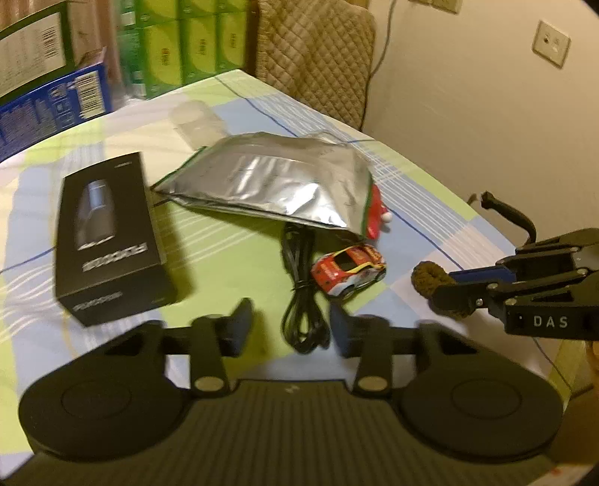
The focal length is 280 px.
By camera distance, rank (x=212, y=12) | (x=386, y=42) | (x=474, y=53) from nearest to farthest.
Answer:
1. (x=212, y=12)
2. (x=474, y=53)
3. (x=386, y=42)

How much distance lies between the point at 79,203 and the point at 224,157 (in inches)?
4.97

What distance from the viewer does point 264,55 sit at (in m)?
0.551

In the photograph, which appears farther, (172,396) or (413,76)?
(413,76)

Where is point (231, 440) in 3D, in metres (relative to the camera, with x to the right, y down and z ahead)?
(-0.012, 0.039, 0.042)

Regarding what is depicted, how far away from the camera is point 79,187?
0.174m

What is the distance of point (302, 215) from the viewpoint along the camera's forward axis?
0.184 metres

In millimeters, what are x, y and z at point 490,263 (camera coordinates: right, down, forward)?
(198, 27, 226)

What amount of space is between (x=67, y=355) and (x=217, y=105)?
371 mm

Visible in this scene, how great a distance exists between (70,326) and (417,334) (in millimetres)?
214

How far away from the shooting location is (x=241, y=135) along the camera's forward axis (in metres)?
0.236

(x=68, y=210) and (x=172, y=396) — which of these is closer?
(x=172, y=396)

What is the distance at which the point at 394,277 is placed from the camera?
209 mm

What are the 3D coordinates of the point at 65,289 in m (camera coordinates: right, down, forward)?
(-0.136, 0.032, 0.125)

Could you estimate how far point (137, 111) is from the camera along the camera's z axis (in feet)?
1.161

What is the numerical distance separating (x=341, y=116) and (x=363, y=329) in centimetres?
83.6

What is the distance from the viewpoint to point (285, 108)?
38.3 centimetres

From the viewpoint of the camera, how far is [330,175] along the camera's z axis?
195 millimetres

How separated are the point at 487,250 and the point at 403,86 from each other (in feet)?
2.178

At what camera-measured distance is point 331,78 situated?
2.301 ft

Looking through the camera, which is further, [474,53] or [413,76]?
[413,76]

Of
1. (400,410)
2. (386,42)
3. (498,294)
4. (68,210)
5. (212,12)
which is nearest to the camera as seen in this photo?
(400,410)

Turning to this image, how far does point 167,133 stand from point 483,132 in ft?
2.310
